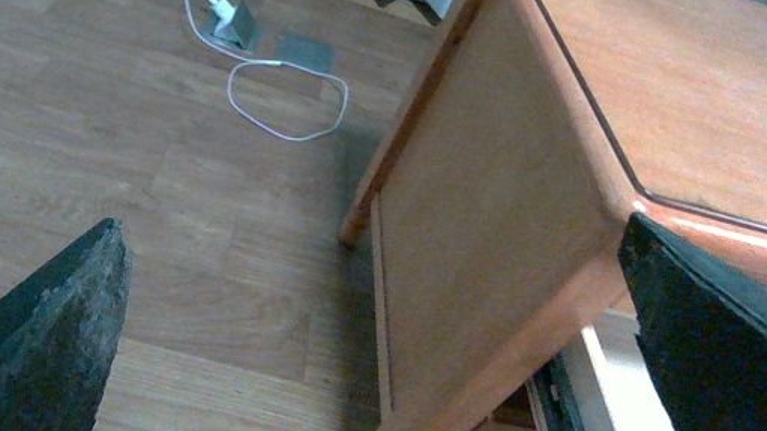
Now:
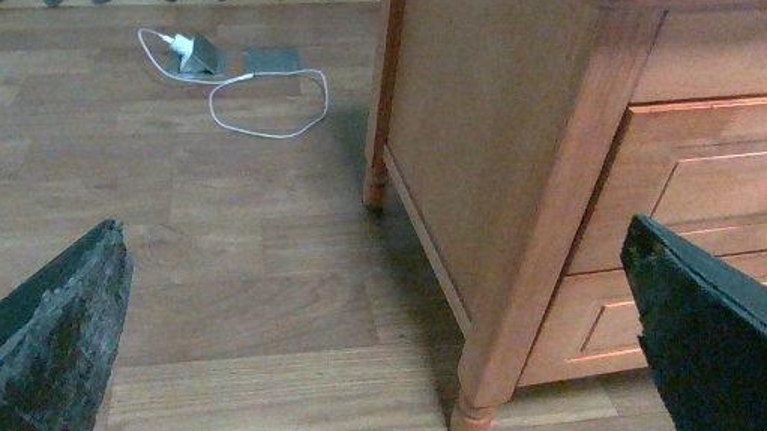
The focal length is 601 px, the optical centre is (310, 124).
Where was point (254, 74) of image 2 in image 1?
[282, 62]
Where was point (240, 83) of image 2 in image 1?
[266, 67]
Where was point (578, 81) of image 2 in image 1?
[565, 275]
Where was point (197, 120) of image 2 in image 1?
[211, 92]
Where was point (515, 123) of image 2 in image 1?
[495, 267]
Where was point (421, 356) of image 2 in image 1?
[337, 408]
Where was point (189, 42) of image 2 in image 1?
[232, 9]
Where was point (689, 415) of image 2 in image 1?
on the gripper
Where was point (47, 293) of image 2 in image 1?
on the gripper
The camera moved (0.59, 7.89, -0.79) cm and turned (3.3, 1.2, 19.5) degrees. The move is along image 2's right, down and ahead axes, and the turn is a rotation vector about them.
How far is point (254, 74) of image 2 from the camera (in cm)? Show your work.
In image 1: (282, 62)
Lens distortion: small
Without the rotation = (282, 62) rotated by (-3.3, -1.2, -19.5) degrees = (257, 111)
Parallax in y = 111 − 74 = 37 px
Pixels from centre = 111 − 124 = -13 px
Depth = (focal length × move down − pixels from centre × move ahead) / parallax = (601 × 7.89 − (-13) × (-0.79)) / 37 = (4741.89 − 10.27) / 37 = 4731.62 / 37 = 127.9 cm
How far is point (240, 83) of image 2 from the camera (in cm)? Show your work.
In image 1: (266, 67)
Lens distortion: small
Without the rotation = (266, 67) rotated by (-3.3, -1.2, -19.5) degrees = (243, 121)
Parallax in y = 121 − 83 = 38 px
Pixels from centre = 121 − 124 = -3 px
Depth = (focal length × move down − pixels from centre × move ahead) / parallax = (601 × 7.89 − (-3) × (-0.79)) / 38 = (4741.89 − 2.37) / 38 = 4739.52 / 38 = 124.7 cm
